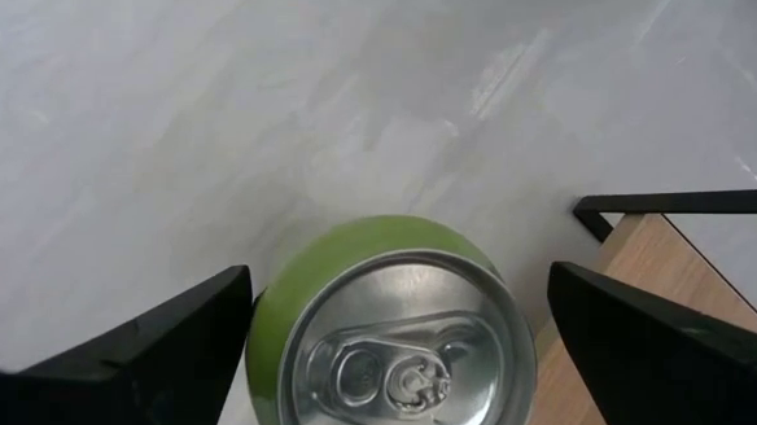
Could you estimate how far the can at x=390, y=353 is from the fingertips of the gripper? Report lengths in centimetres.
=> About 2.5 centimetres straight-line.
